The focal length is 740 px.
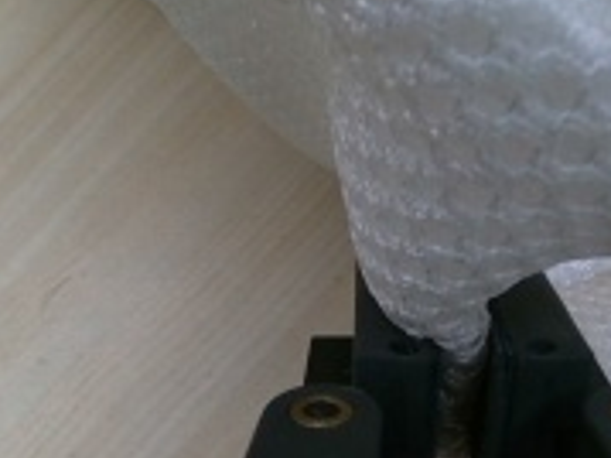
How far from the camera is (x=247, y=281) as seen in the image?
0.166 meters

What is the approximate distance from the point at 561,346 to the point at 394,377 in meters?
0.019

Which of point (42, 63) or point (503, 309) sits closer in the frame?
point (503, 309)

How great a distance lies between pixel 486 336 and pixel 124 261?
10.3 centimetres

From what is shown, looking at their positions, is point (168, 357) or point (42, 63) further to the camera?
point (42, 63)

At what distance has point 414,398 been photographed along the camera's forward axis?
0.082 meters

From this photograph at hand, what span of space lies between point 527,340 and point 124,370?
0.105 meters

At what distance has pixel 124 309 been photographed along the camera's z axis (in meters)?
0.167

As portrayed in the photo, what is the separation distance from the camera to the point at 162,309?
16.6 centimetres

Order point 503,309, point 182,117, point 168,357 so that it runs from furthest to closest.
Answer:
point 182,117 → point 168,357 → point 503,309

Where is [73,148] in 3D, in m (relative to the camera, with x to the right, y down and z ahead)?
(-0.053, -0.018, 0.182)

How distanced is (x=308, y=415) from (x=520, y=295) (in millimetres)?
33

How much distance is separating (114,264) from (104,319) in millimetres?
13

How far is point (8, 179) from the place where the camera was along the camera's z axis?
0.594ft

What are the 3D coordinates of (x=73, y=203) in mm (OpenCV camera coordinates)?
(-52, -5, 177)

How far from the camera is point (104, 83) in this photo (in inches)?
7.40

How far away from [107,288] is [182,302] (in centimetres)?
1.7

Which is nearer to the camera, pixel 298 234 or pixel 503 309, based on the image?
pixel 503 309

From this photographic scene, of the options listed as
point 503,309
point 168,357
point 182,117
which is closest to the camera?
point 503,309

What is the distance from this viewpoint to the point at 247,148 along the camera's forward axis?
0.178 metres

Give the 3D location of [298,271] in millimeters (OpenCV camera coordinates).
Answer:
(-1, 10, 166)

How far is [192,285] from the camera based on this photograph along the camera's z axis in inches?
6.59

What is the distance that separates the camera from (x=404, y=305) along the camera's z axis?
8.8 centimetres
